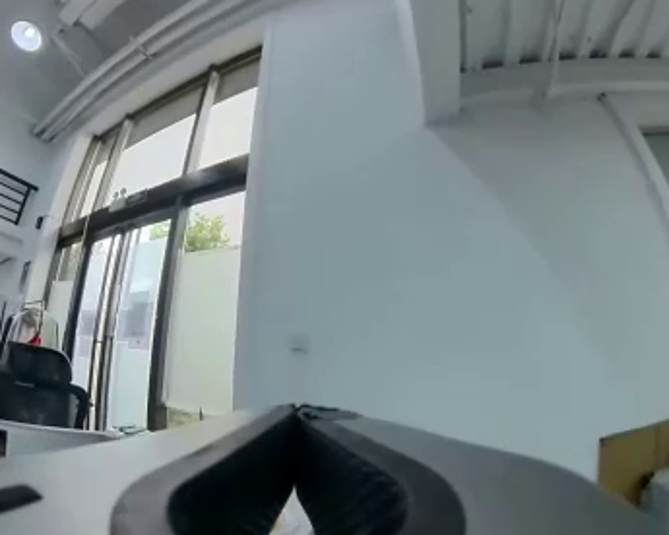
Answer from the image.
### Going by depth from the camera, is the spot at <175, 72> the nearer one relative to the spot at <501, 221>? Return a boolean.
false

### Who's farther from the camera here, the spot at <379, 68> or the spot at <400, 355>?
the spot at <379, 68>

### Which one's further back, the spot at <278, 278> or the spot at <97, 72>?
the spot at <97, 72>

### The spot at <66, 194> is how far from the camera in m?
3.34 m

